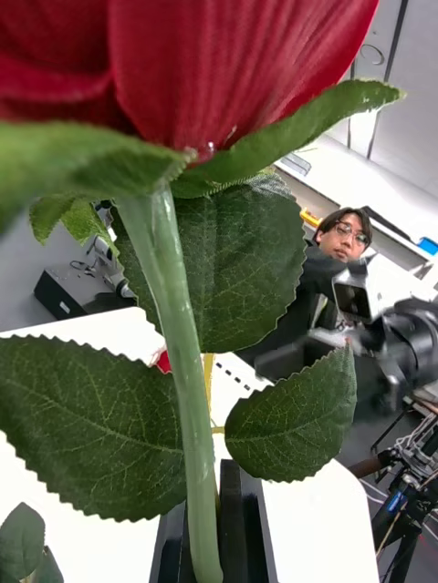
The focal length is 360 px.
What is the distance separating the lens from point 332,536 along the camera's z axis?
2.030 ft

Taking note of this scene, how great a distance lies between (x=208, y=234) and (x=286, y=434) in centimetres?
6.0

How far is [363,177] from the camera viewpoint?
17.997ft

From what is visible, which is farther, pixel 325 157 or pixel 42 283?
pixel 325 157

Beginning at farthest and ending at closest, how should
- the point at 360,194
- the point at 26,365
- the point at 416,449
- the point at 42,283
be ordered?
the point at 360,194, the point at 42,283, the point at 416,449, the point at 26,365

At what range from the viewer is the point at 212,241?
0.09m

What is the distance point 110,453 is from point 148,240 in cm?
5.3

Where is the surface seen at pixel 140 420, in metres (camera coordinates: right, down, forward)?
(-0.019, 0.032, 0.089)

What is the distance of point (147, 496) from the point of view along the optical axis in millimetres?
90

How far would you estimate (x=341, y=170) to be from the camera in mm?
5589

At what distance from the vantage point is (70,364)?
3.30 inches

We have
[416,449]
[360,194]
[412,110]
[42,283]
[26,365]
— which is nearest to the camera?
[26,365]

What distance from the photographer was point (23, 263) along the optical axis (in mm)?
2530

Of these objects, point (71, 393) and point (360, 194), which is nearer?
point (71, 393)

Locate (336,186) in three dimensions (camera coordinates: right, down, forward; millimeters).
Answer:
(1878, -1667, 5621)

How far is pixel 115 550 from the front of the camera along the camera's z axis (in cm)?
38.8

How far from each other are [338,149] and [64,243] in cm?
441.8

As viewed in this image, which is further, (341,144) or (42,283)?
(341,144)

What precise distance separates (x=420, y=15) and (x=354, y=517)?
3.40m

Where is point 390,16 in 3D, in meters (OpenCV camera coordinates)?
(1.366, -2.179, 2.796)

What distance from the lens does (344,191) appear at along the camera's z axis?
5.58 m

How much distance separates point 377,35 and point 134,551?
394.5 cm

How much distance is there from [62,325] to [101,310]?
1.50m
